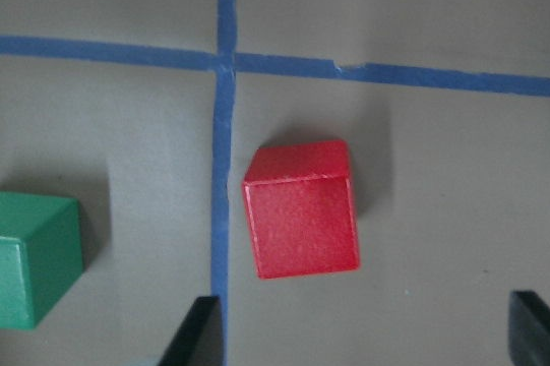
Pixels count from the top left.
Operator: Report fingertip-to-red block range. Round it.
Robot: 0.06 m
